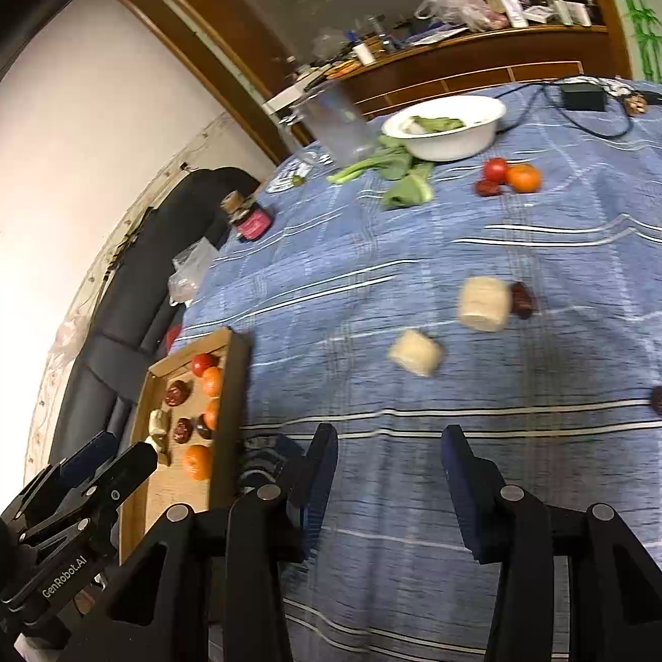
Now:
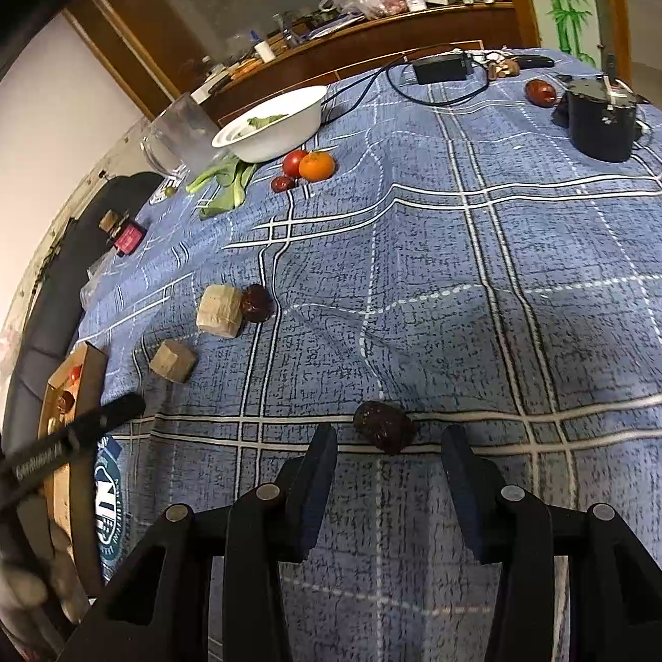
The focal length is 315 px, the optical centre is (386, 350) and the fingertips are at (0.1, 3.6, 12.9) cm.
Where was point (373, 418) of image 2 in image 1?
out of view
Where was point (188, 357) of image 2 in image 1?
[437, 348]
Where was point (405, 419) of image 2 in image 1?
out of view
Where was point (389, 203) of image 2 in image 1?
[623, 229]
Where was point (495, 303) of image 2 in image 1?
out of view
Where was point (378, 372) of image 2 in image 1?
[658, 365]
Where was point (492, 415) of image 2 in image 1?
out of view
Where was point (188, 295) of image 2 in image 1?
[420, 284]
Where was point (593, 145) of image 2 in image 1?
out of view
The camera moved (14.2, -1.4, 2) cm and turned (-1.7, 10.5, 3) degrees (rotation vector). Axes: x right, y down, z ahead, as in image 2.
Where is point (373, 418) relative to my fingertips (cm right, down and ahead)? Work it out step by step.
Same point in image 1: out of view, so can't triangulate
Depth by eye ~ 13.1 cm
Right of the camera = (x - centre x) * depth / focal length = (373 - 386) * 13.1 / 315 = -0.5 cm
Down from the camera = (y - centre y) * depth / focal length = (418 - 350) * 13.1 / 315 = 2.8 cm
Offset = (right, down, depth) - fingertips = (-0.5, 2.8, 13.1) - (0.1, 3.6, 12.9) = (-0.6, -0.8, 0.2) cm
Would the fingertips close on that exact spot? yes
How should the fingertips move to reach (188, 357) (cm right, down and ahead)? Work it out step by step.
Same point in image 1: (437, 348)
Lens distortion: too large to triangulate
Depth by eye ~ 19.8 cm
Right of the camera ~ -14.6 cm
Down from the camera ~ 0.5 cm
Offset = (right, down, depth) - fingertips = (-14.6, 0.5, 19.8) - (0.1, 3.6, 12.9) = (-14.7, -3.1, 6.9) cm
Would the fingertips close on that exact spot? no
